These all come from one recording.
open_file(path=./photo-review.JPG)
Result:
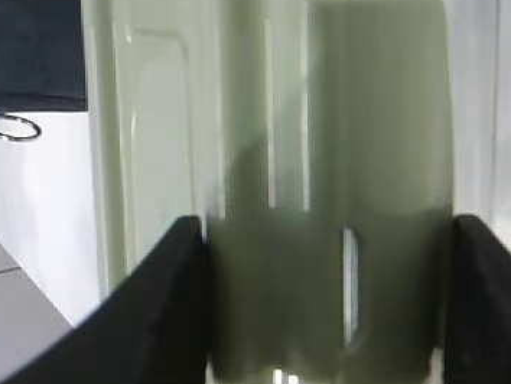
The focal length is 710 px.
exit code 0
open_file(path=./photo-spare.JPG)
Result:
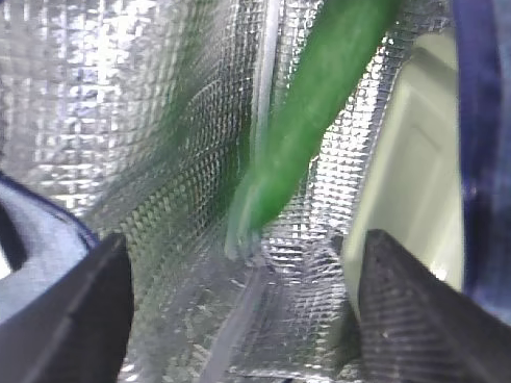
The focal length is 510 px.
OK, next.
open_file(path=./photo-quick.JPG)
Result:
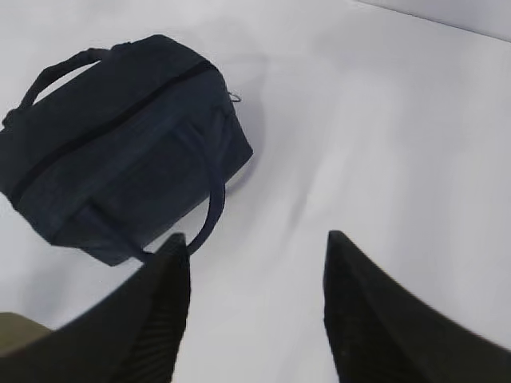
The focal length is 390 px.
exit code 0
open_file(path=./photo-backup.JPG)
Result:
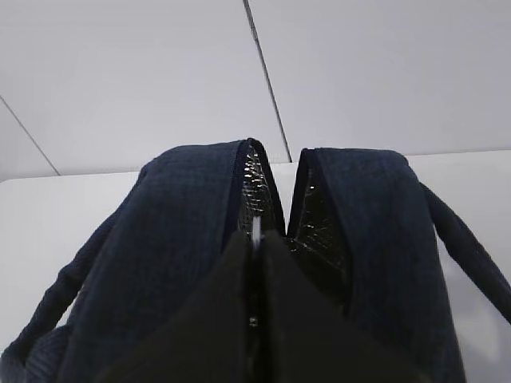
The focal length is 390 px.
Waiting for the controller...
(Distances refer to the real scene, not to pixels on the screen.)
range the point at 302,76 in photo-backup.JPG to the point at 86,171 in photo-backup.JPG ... 40.6 cm
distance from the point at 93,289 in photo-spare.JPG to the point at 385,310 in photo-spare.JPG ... 5.7 cm
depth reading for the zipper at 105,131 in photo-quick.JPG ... 34.9 cm
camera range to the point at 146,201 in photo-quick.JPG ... 35.8 cm
